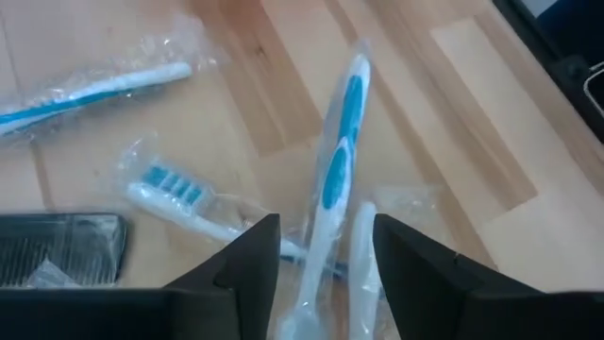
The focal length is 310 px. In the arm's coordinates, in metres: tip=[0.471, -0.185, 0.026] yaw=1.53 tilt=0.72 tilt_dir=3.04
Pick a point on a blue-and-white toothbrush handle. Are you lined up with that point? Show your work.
Blue-and-white toothbrush handle: at (316, 284)
Going straight down, the gripper lands at: (326, 234)
Error right in the picture ≈ -0.004 m
Error up in the picture ≈ -0.019 m
Picture right, in the arm's axes = (cos(yaw), sin(yaw)) = (cos(1.53), sin(1.53)) = (0.041, 0.999)
Picture up, in the arm's axes = (-sin(yaw), cos(yaw)) = (-0.999, 0.041)
Move = error right × picture right + error up × picture up = -0.004 × (0.041, 0.999) + (-0.019) × (-0.999, 0.041) = (0.019, -0.005) m
New position = tip + move = (0.471, -0.185) + (0.019, -0.005) = (0.490, -0.190) m
Distance to move = √(0.019² + (-0.005)²) = 0.01965 m
Lined up (within 0.02 m)? 0.01965 < 0.02, so yes
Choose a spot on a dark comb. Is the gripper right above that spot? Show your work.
Dark comb: at (57, 247)
Going straight down, the gripper lands at: (326, 234)
Error right in the picture ≈ -0.114 m
Error up in the picture ≈ -0.005 m
Picture right, in the arm's axes = (cos(yaw), sin(yaw)) = (cos(1.53), sin(1.53)) = (0.041, 0.999)
Picture up, in the arm's axes = (-sin(yaw), cos(yaw)) = (-0.999, 0.041)
Move = error right × picture right + error up × picture up = -0.114 × (0.041, 0.999) + (-0.005) × (-0.999, 0.041) = (0.000, -0.114) m
New position = tip + move = (0.471, -0.185) + (0.000, -0.114) = (0.471, -0.299) m
Distance to move = √(0.000² + (-0.114)²) = 0.114 m
Lined up (within 0.02 m)? 0.114 ≥ 0.02, so no
